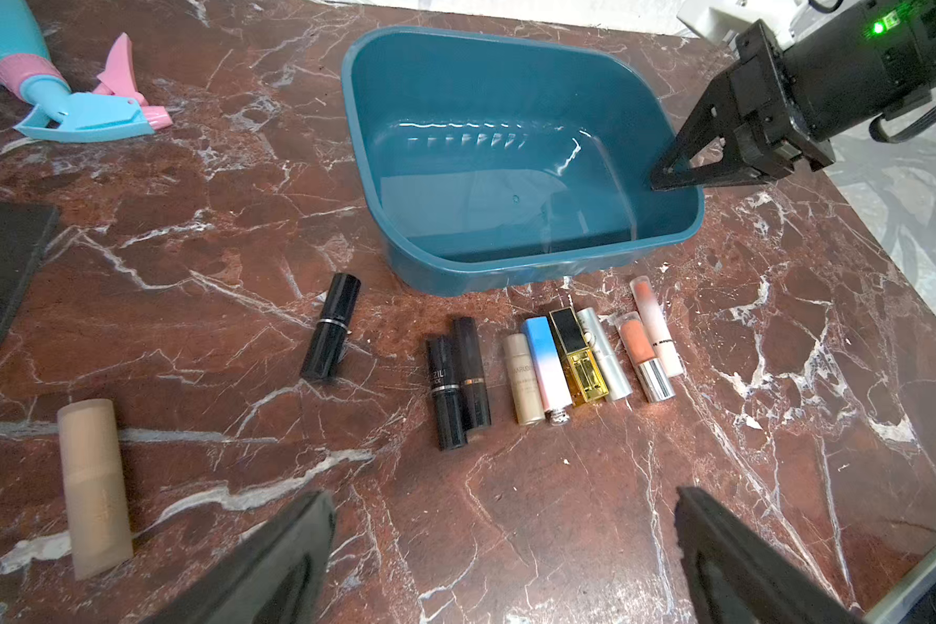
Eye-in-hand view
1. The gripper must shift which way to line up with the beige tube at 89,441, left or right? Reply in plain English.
Left, as far as I can tell.
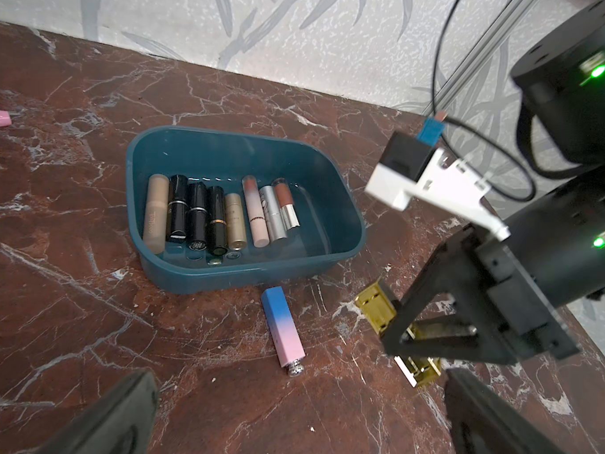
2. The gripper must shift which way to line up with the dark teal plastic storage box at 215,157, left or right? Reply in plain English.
Left, as far as I can tell.
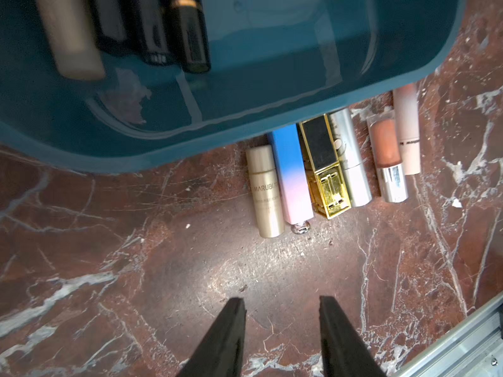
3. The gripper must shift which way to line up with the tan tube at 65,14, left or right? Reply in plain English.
Left, as far as I can tell.
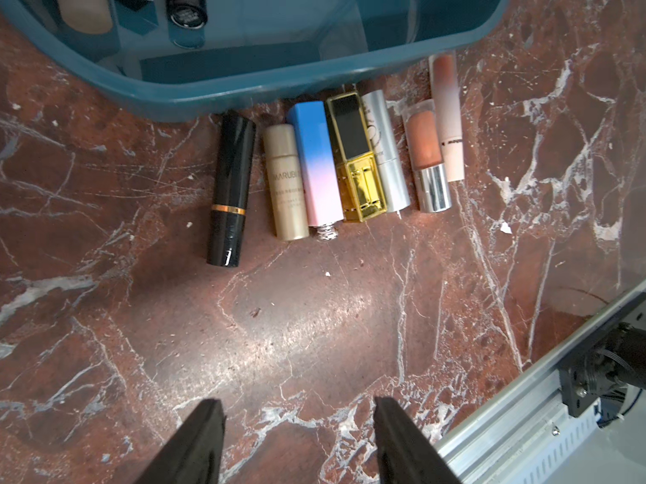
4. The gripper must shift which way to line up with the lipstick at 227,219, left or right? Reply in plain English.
Left, as far as I can tell.
